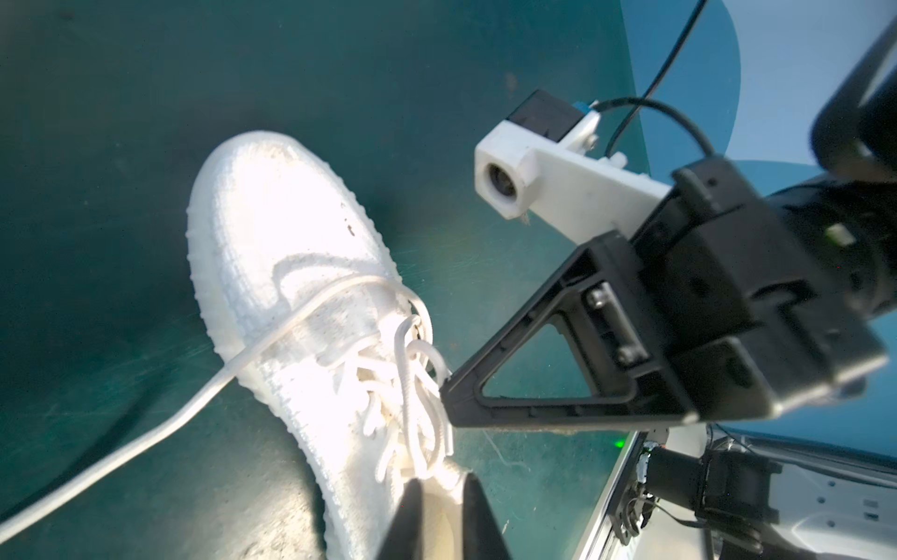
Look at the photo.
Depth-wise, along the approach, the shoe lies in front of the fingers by 69mm.
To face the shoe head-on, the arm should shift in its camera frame up.
